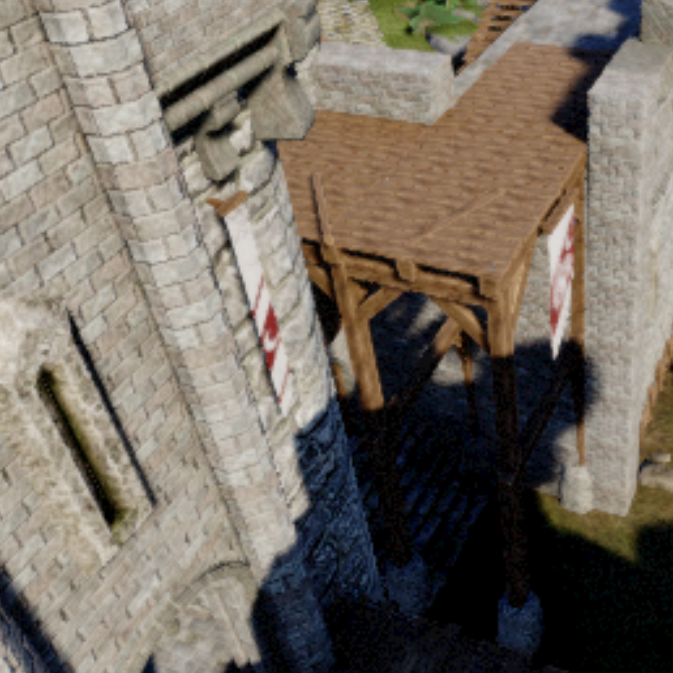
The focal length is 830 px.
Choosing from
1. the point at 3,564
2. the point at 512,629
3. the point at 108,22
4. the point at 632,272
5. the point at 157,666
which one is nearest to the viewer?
the point at 108,22

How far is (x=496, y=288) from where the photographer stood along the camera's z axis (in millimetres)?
11554

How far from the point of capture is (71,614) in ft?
27.1

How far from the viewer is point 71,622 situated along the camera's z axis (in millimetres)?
8284

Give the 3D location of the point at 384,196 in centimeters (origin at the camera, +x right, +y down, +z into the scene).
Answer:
(85, -233, 1354)

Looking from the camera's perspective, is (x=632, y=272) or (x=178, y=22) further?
(x=632, y=272)

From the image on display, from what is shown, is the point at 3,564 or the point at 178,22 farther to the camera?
the point at 3,564

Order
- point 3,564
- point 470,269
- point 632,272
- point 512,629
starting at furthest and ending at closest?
point 512,629, point 632,272, point 470,269, point 3,564

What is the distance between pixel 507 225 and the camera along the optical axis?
486 inches

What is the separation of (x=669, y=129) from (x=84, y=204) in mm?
11622

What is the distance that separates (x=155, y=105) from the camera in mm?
6723

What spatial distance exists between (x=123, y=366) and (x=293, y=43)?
339cm

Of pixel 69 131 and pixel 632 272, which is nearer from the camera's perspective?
pixel 69 131

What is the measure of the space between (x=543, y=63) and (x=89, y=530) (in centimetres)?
1305

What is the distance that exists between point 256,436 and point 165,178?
3138 mm

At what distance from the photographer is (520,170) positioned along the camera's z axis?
13474 mm

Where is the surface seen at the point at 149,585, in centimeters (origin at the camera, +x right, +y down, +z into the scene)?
(-175, 242, 909)

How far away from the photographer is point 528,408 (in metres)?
18.9

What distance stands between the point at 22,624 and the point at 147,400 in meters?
2.05

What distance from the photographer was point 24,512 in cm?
749

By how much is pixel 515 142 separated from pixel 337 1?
2652cm

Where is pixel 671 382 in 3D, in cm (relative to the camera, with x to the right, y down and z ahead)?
(951, 125, 2255)

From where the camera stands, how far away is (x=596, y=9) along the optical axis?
1867cm
